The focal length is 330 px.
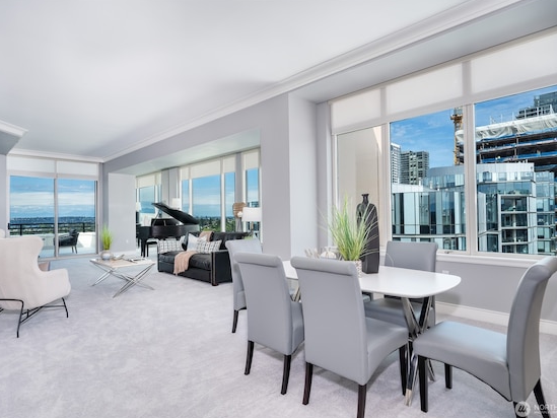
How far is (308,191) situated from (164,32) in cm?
275

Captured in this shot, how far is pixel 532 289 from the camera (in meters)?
1.61

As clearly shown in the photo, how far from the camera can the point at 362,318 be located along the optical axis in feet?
5.92

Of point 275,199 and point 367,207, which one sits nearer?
point 367,207

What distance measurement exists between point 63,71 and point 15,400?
367cm

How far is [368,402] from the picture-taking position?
82.4 inches

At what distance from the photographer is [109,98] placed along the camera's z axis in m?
5.05

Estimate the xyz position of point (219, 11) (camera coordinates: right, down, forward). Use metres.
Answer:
(-0.54, -1.79, 3.00)

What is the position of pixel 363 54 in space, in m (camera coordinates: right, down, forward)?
(0.96, -1.75, 3.80)

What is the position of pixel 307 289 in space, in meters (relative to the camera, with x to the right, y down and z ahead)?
(0.17, 0.48, 1.98)

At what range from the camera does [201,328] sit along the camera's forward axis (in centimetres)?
342

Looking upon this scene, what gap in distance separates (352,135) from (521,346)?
3740 mm

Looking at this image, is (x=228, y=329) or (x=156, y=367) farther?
(x=228, y=329)

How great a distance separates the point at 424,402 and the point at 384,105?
3.61 meters

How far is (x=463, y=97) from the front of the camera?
3.86m

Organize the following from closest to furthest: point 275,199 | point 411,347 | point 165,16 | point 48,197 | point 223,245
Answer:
point 411,347 < point 165,16 < point 275,199 < point 223,245 < point 48,197

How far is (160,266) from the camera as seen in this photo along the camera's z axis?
666 cm

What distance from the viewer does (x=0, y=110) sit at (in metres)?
5.37

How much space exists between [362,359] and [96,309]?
11.8ft

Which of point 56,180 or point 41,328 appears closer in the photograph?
point 41,328

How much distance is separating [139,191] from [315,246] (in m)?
8.99

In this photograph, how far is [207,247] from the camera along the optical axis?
6013 millimetres

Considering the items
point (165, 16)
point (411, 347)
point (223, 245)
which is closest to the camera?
point (411, 347)
